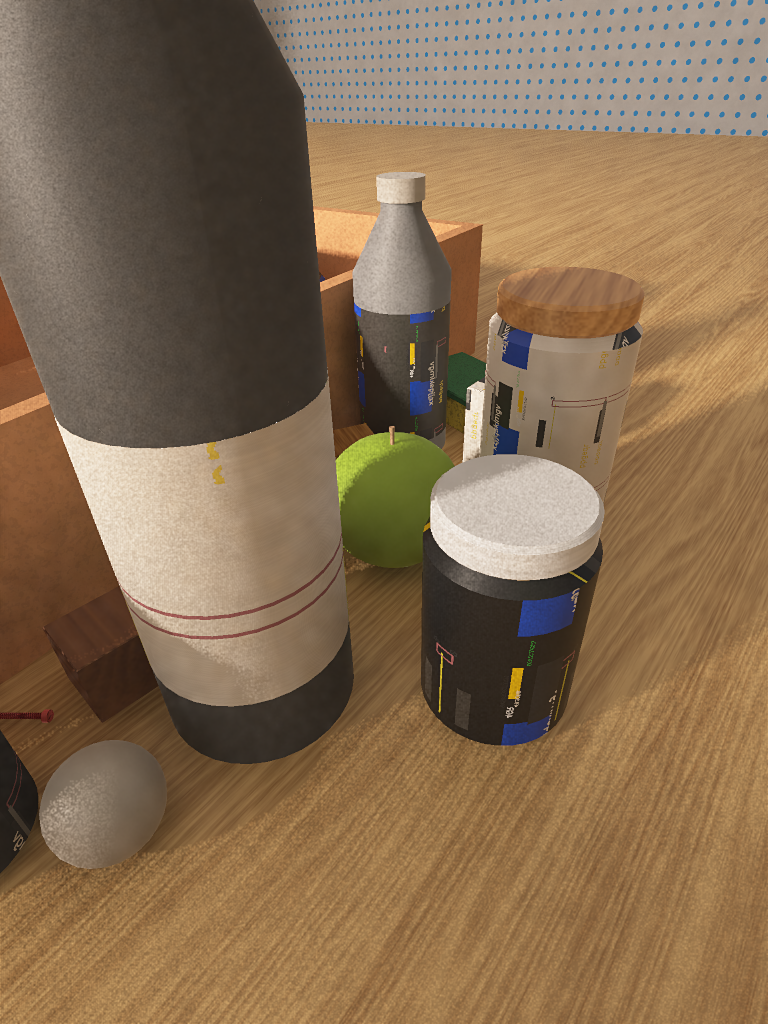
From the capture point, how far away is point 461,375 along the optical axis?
0.500 metres

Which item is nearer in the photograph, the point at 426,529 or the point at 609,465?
the point at 426,529

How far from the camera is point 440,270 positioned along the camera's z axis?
0.386 m

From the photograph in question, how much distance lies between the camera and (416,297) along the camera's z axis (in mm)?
383

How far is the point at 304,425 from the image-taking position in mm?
188

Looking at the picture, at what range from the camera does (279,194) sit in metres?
0.151

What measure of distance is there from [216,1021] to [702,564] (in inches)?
12.40

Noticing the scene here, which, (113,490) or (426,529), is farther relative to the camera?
(426,529)

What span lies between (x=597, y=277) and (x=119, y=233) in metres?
0.246

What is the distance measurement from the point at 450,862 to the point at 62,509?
0.233 m

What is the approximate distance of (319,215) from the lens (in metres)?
0.627

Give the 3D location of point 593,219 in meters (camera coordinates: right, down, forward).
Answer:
(0.382, -0.533, 1.111)

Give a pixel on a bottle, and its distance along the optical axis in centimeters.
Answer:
(403,315), 38.8 centimeters

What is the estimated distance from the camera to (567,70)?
2394 mm

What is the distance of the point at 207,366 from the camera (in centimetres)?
15.8

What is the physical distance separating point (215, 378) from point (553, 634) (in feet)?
0.474

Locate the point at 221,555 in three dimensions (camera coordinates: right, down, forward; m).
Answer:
(-0.051, 0.014, 0.192)

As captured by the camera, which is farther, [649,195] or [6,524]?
[649,195]

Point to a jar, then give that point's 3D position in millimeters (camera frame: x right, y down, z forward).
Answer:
(561, 367), at (83, -68, 286)
